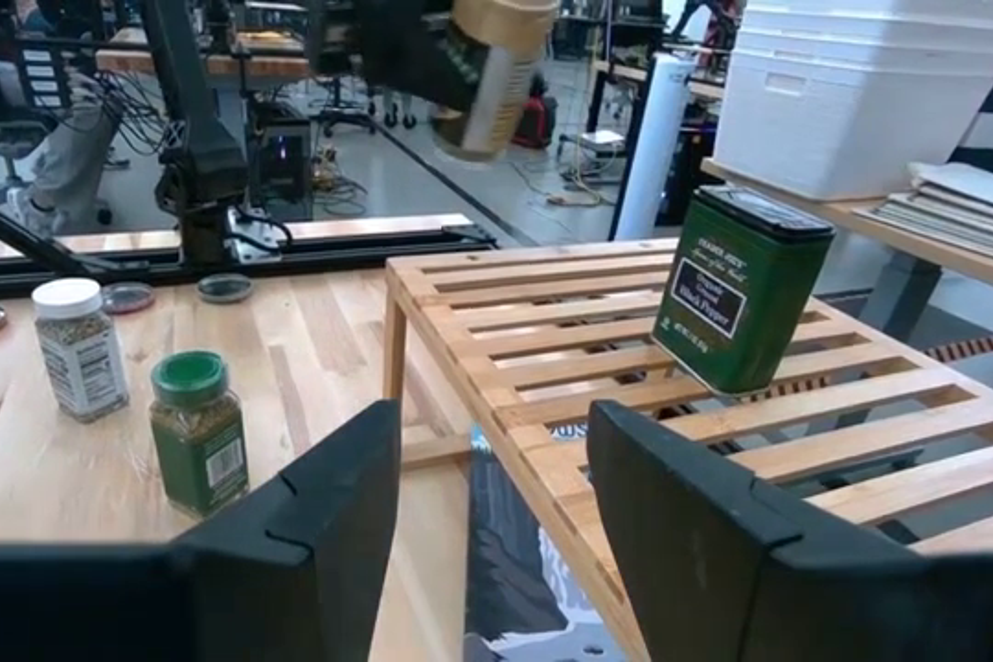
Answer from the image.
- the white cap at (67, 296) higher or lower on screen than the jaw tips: higher
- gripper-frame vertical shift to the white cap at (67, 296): down 77 mm
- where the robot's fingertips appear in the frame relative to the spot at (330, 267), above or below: below
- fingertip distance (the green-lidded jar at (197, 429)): 301 mm
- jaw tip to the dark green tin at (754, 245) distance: 192 mm
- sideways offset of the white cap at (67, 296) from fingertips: left 284 mm
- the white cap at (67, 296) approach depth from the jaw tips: 321 mm
